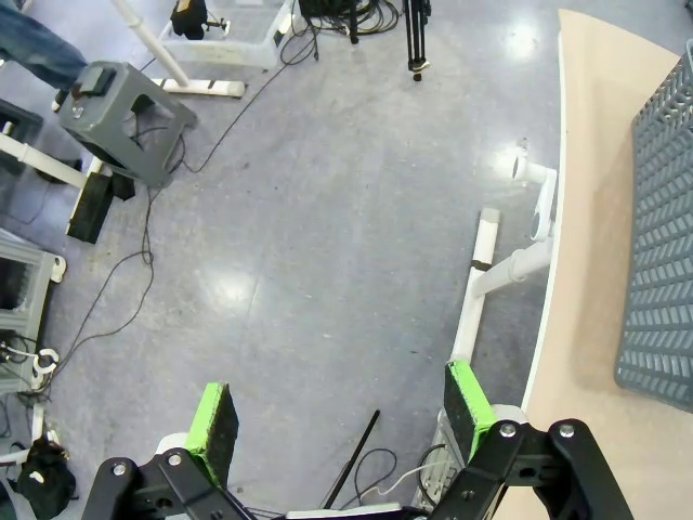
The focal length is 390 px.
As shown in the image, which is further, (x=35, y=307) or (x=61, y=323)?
(x=61, y=323)

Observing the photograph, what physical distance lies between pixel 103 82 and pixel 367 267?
1040 millimetres

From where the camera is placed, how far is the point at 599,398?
0.282 m

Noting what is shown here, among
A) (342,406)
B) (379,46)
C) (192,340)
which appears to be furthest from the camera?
(379,46)

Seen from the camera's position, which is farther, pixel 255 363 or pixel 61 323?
pixel 61 323

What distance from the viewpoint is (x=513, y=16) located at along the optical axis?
131.5 cm

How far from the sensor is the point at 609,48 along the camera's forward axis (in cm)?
33.2

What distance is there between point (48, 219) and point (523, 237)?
1953 millimetres

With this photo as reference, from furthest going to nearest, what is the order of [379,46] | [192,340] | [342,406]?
[379,46] > [192,340] > [342,406]

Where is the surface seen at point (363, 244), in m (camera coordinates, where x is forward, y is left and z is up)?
(1.221, -0.051, 0.056)

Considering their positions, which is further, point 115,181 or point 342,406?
point 115,181

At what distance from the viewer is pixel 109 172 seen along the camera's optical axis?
137.7 centimetres

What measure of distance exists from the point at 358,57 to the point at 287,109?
341 millimetres

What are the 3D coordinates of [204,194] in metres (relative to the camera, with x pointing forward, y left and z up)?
(1.318, 0.508, 0.240)

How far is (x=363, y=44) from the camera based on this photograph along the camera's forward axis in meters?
1.354

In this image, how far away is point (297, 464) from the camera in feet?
3.716

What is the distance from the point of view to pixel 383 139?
50.12 inches

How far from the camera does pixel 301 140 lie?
1.307 metres

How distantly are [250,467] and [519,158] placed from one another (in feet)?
4.448

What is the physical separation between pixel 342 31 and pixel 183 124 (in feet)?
2.356

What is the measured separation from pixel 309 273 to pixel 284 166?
381 millimetres

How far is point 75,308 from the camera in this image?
1.317 meters

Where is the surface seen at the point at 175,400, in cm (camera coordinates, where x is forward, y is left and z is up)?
(121.0, 59.1, -47.8)
